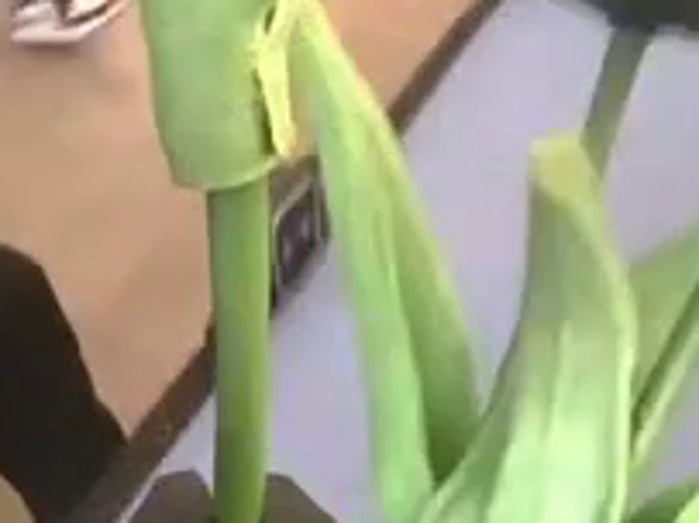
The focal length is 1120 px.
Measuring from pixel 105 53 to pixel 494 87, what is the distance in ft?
5.92

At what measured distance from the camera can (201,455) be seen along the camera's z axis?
1.453 ft

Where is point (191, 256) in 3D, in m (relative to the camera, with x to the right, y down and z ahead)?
(-0.263, -0.009, 1.818)

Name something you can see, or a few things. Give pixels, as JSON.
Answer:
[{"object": "green stem", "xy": [235, 369]}]

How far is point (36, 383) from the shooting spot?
98.3 centimetres

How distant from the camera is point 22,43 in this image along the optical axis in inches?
93.55

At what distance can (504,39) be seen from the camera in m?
0.71

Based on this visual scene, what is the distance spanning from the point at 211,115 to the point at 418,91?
1.934 ft

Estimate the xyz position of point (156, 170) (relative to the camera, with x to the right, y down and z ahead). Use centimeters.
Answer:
(-35.3, -16.6, 200.8)

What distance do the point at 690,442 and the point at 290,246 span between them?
0.592 feet

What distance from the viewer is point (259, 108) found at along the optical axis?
84 millimetres

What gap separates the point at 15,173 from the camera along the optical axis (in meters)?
2.00

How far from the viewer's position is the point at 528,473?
0.14 m

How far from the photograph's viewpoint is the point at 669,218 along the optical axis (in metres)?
0.57
